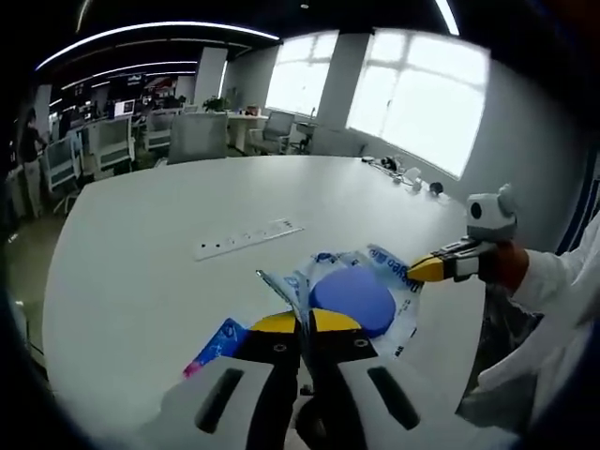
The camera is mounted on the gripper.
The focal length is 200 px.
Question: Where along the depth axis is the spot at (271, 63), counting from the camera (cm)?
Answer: Approx. 346.4 cm

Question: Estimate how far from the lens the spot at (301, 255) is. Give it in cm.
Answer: Approx. 44.1 cm

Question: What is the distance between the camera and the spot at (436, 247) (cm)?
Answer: Approx. 62.0 cm

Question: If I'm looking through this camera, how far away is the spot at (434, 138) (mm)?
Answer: Approx. 1791 mm

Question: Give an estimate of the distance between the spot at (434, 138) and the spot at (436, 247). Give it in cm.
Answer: Approx. 188.2 cm

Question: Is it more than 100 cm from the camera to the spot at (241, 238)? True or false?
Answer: False

